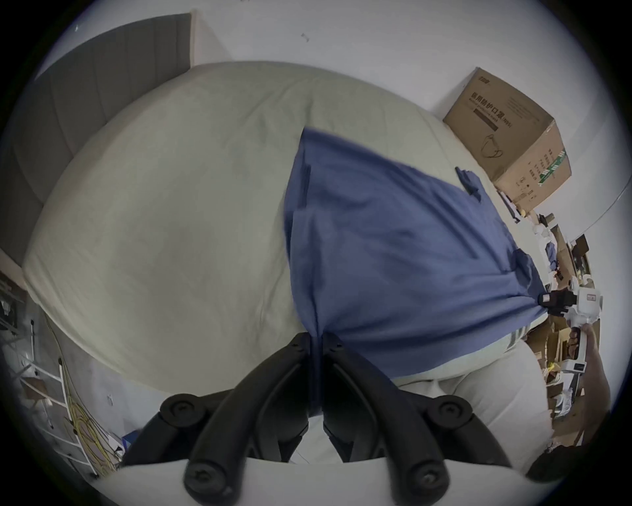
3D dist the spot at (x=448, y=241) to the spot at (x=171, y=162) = 42 centimeters
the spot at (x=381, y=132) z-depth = 35 centimeters
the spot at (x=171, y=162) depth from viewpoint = 19 centimeters
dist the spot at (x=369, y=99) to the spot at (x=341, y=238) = 59 centimeters
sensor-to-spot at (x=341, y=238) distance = 19 centimeters
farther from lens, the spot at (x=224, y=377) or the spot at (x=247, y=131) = the spot at (x=247, y=131)
